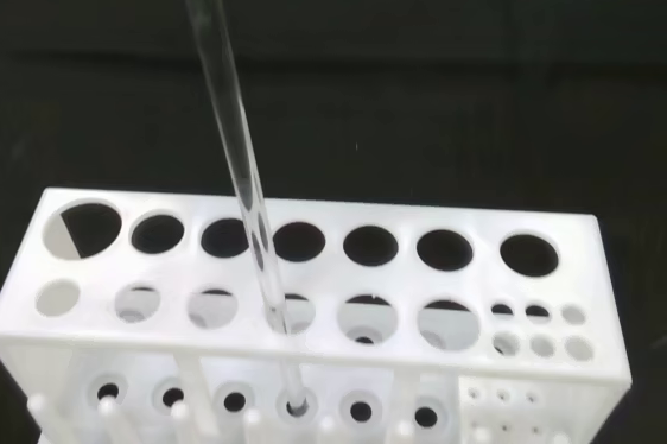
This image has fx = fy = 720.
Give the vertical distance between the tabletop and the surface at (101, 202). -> Roughly 8.8 centimeters
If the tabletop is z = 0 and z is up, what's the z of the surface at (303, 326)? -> Roughly 8.2 centimeters
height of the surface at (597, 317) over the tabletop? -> Roughly 8.8 centimeters
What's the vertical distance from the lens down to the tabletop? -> Roughly 32.3 centimeters
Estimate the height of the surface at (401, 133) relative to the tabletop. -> Roughly 0.0 centimeters
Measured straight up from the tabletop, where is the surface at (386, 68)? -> Roughly 0.0 centimeters
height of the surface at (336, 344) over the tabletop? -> Roughly 8.9 centimeters
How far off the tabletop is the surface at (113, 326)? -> Roughly 8.9 centimeters
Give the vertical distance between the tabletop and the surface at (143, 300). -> Roughly 8.2 centimeters
